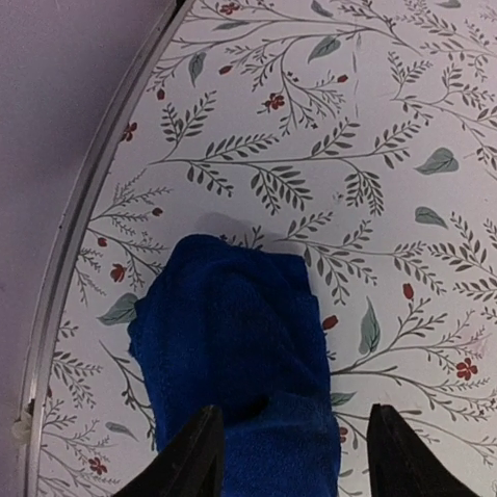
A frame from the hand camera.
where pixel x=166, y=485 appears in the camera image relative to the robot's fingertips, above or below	below
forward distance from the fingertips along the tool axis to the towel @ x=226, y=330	0.058 m
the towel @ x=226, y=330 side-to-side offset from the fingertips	0.031 m left
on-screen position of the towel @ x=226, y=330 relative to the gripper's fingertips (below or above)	above
